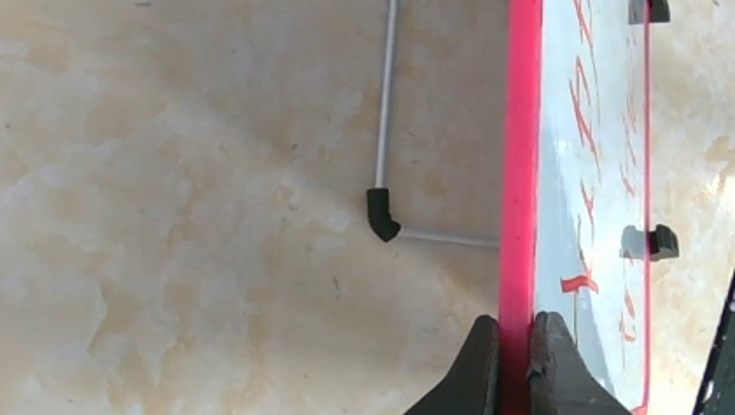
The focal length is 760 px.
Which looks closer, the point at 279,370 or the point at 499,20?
the point at 279,370

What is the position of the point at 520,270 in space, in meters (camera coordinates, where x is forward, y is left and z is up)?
(0.139, -0.029, -0.012)

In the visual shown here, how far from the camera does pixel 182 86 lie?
0.347 metres

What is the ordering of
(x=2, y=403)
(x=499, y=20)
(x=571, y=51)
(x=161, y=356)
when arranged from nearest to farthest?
(x=571, y=51), (x=2, y=403), (x=161, y=356), (x=499, y=20)

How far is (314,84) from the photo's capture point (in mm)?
369

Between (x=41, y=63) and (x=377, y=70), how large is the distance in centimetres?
14.3

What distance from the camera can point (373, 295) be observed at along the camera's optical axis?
36.1cm

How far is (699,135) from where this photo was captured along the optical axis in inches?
18.21

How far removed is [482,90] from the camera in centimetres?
40.5

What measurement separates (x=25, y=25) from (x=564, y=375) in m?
0.291

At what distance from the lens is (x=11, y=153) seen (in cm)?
31.9

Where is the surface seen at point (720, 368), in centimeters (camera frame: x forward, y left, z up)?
(43.3, -21.7, -10.0)

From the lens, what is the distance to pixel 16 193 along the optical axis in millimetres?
317

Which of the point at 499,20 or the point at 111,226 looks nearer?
the point at 111,226

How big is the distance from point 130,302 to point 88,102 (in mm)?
82

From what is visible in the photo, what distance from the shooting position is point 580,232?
0.625 ft

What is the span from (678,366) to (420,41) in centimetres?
24.0

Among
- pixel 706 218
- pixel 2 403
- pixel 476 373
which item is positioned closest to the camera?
pixel 476 373

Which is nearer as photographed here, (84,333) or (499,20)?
(84,333)

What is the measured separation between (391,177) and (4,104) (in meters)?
0.159

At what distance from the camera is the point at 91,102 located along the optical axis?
1.091 ft

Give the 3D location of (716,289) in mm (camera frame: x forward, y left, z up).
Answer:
(446, -220, -52)

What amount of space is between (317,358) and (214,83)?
129 millimetres
